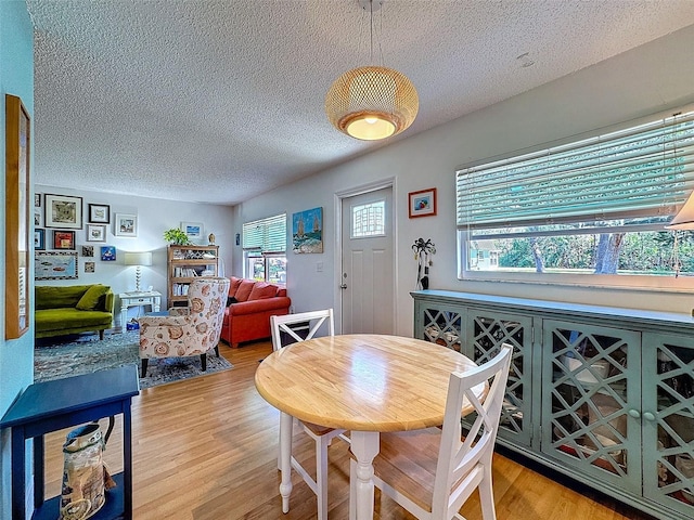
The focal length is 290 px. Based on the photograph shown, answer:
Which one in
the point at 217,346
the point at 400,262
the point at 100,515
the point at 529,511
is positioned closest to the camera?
the point at 100,515

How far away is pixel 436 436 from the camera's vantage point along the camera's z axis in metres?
1.24

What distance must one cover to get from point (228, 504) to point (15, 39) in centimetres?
231

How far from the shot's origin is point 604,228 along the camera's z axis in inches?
68.9

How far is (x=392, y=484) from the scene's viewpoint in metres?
1.01

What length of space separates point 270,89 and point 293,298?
303 centimetres

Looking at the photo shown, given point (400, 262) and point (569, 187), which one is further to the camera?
point (400, 262)

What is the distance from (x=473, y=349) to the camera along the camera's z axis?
1931 millimetres

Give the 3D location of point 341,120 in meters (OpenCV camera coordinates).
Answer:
(-0.03, -0.65, 1.32)

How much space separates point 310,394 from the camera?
1027mm

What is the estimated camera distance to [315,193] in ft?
13.3

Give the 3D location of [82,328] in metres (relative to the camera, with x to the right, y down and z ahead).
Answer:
(-3.72, 0.97, 4.02)

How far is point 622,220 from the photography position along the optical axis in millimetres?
1687

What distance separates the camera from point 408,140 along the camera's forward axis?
9.26 ft

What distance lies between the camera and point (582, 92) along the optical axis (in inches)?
70.8

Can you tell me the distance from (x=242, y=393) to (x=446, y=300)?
2.01m

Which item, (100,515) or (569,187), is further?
(569,187)

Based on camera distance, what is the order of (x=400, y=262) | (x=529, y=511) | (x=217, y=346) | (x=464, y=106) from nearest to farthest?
(x=529, y=511) → (x=464, y=106) → (x=400, y=262) → (x=217, y=346)

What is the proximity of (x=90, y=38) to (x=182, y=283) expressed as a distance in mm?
4601

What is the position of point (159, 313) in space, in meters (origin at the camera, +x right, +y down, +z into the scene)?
(-2.70, 0.77, 4.12)

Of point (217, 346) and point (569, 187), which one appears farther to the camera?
point (217, 346)

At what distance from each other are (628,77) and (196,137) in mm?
3314

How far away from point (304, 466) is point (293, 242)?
3189mm
